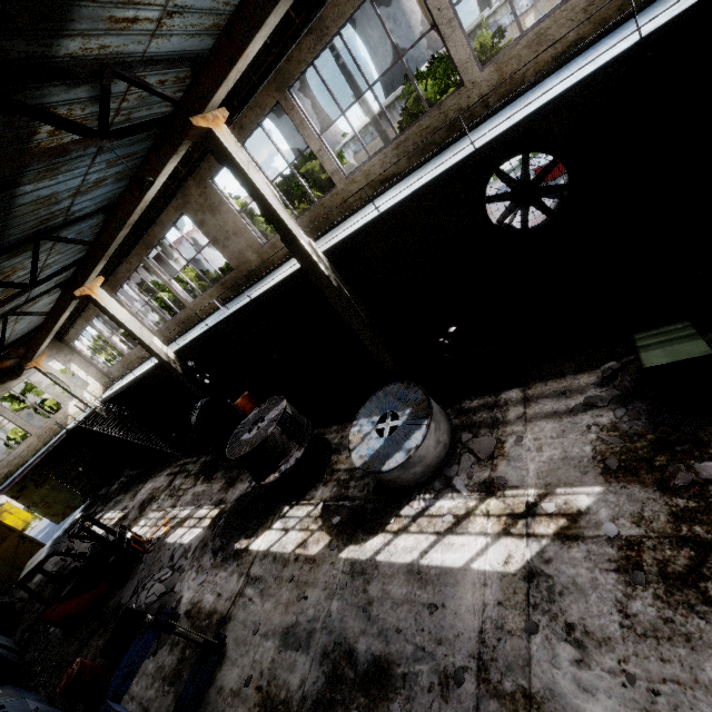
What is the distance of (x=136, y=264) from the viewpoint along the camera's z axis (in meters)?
15.8

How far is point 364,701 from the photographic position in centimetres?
485

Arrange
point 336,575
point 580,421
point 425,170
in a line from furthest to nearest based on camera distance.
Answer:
point 425,170 → point 336,575 → point 580,421

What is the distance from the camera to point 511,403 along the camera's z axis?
711cm

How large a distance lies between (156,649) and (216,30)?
1484 centimetres

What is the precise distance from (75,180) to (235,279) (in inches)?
221

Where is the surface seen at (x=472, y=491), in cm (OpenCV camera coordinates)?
(202, 235, 620)

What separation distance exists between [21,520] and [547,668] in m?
40.3

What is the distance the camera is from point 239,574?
8344 millimetres

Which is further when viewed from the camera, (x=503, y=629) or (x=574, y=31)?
(x=574, y=31)

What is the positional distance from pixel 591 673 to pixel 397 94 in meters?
54.8

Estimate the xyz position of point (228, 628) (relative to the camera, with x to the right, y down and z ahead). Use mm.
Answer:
(-2625, 5605, 7336)

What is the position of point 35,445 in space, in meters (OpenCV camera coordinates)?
(-18.65, 5.20, 20.69)

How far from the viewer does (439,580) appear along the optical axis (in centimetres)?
542

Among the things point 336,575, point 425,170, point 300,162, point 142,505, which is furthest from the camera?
point 300,162

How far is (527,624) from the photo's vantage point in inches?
171

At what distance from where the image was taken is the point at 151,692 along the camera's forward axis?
7332mm

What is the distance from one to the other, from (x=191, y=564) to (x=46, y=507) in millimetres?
19027

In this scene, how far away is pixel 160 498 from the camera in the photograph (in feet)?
49.1

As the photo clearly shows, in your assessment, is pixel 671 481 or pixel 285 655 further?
pixel 285 655

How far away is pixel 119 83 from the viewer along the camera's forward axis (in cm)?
798

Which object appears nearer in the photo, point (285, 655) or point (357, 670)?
point (357, 670)

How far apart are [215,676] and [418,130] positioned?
1265 cm
